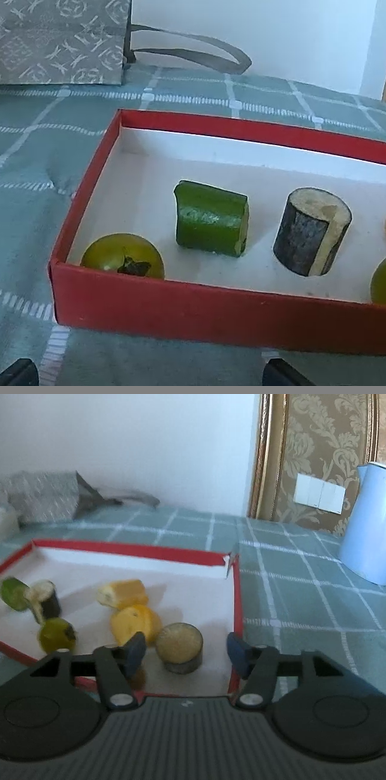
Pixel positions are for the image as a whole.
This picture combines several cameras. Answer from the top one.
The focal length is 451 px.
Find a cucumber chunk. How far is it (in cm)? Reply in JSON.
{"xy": [209, 225], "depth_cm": 22.1}
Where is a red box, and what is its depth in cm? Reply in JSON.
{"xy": [276, 325], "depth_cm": 17.5}
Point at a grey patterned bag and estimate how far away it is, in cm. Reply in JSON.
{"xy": [30, 31], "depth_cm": 43.5}
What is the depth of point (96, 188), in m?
0.253
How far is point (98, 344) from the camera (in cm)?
18.5
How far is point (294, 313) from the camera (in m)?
0.170
